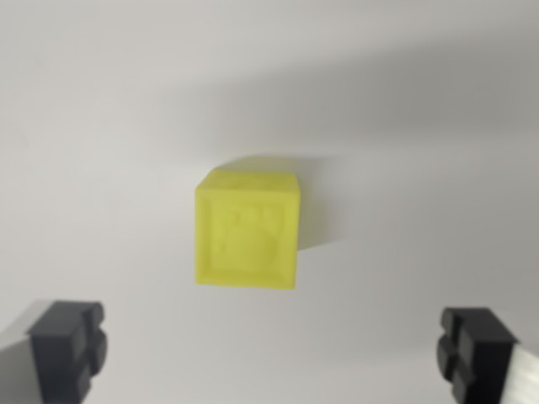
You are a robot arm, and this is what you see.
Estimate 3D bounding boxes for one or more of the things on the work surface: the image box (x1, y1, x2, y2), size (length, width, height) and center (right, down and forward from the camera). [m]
yellow cube: [195, 169, 300, 289], [0.055, 0.053, 0.049], [-0.011, 0.013, 0.249] m

